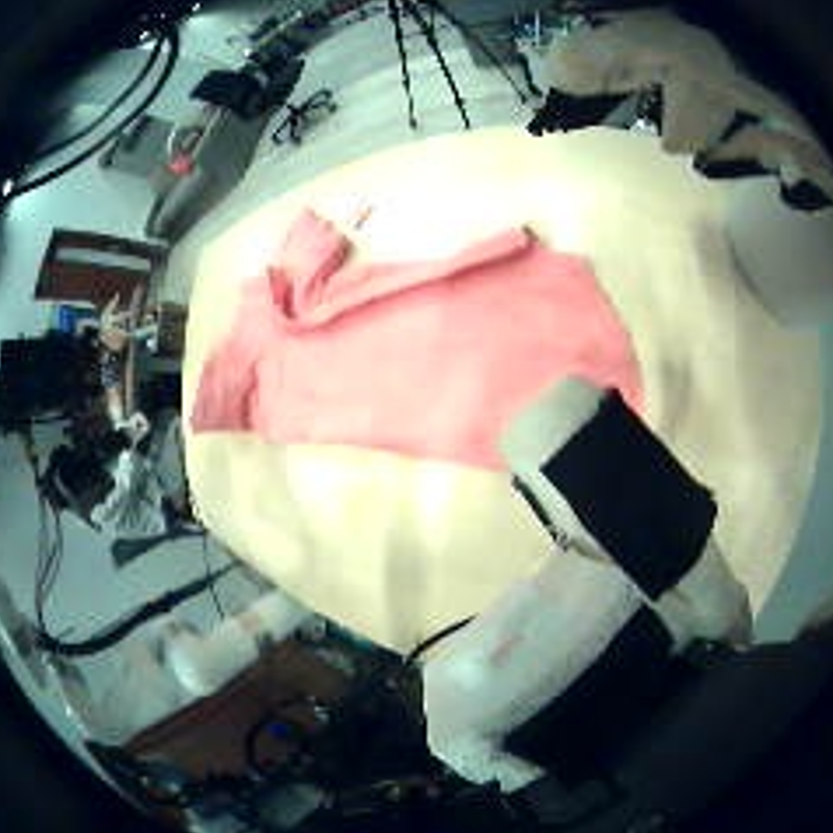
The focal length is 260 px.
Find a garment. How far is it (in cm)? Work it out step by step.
Pixel: (397, 355)
Endpoints: (409, 453), (435, 259)
Size in the image = √((435 − 409)² + (453 − 259)²) = 196 px
True size ≈ 19.7 cm
Depth = focal length × true size / size in the image = 260 × 19.7 / 196 = 26.1 cm
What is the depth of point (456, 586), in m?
0.279
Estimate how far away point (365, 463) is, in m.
0.319
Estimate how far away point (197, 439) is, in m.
0.532
